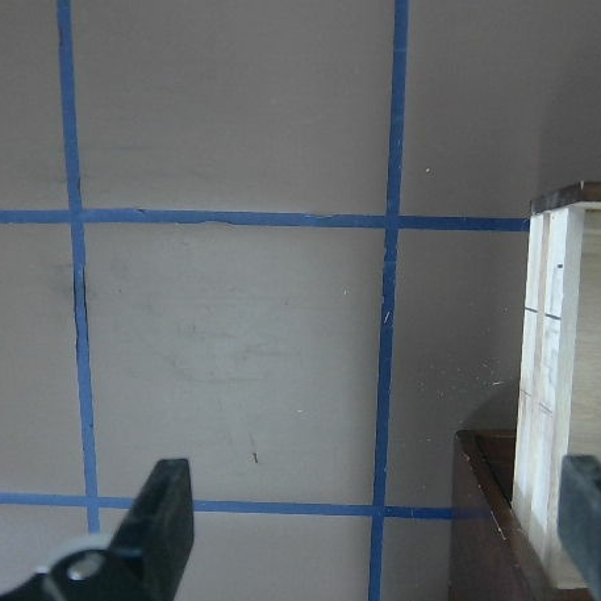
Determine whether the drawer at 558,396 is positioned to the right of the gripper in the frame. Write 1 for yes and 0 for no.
1
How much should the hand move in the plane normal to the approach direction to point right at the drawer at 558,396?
Aligning the claw with the drawer at 558,396 in the gripper's frame takes 10.0 centimeters to the right and 3.4 centimeters down.
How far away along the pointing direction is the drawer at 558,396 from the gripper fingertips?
The axial distance from the jaws to the drawer at 558,396 is 15.0 centimeters.
